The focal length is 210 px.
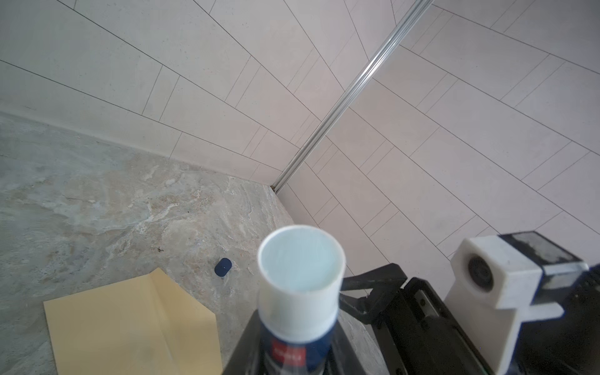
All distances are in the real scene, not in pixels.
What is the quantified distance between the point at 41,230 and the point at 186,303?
0.208m

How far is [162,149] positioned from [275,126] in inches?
14.02

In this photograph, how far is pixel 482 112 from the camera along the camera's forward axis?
596 millimetres

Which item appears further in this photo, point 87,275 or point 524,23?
point 524,23

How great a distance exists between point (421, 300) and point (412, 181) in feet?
1.878

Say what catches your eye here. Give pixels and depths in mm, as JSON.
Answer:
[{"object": "small dark blue cap", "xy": [222, 267], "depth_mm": 409}]

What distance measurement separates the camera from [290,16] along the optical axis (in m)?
0.525

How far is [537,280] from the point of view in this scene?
0.357ft

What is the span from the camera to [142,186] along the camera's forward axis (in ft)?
1.449

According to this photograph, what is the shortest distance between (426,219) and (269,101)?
0.595 m

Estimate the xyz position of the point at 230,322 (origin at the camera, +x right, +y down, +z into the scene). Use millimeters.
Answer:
(-103, 199, 365)

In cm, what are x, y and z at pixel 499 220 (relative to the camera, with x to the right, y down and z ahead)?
(55.9, 5.2, 55.5)

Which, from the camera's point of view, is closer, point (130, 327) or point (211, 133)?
point (130, 327)

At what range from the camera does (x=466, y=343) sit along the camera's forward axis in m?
0.150

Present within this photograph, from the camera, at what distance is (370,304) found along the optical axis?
208mm

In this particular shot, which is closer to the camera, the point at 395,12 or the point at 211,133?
the point at 211,133

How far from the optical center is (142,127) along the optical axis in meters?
0.510

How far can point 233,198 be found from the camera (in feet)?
2.118
